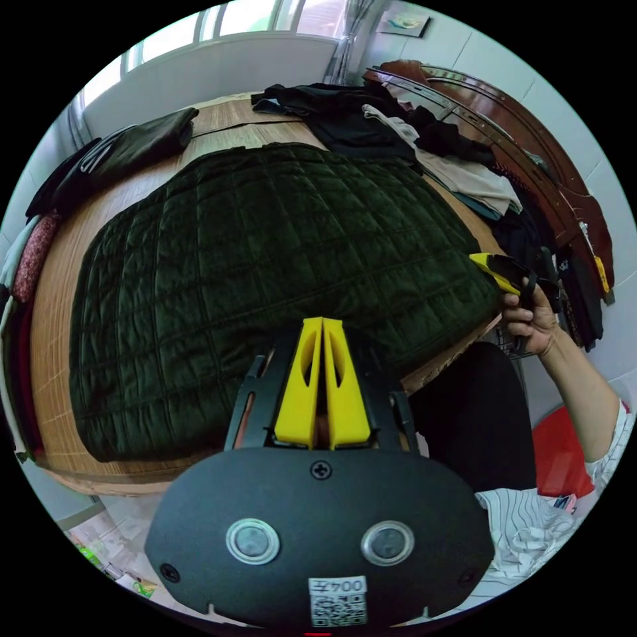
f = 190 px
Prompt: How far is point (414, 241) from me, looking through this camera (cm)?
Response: Around 24.8 centimetres

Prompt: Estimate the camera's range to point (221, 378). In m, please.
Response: Around 0.157 metres

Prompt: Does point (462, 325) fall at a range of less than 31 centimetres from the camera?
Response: Yes

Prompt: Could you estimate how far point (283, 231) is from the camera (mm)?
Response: Around 211 millimetres

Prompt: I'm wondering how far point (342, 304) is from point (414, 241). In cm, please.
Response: Around 16.8 centimetres

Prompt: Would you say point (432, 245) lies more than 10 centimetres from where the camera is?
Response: Yes

